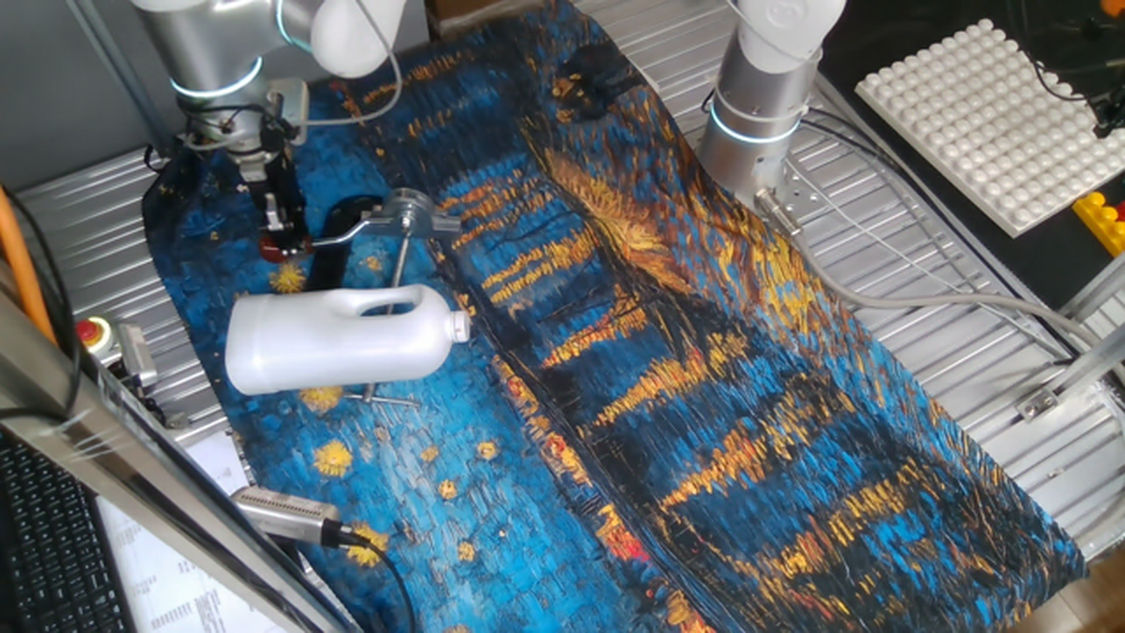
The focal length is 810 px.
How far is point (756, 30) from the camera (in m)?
0.95
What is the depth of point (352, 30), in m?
0.82
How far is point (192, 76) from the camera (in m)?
0.86
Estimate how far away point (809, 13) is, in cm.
91.1
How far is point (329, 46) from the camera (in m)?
0.82
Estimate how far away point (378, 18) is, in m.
0.83
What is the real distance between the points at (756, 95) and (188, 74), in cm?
67.0
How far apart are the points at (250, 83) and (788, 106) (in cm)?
65.9
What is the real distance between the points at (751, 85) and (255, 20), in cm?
58.9
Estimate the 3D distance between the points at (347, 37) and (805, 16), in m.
0.51
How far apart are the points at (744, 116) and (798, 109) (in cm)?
7.2
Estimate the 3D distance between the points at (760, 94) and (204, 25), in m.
0.65
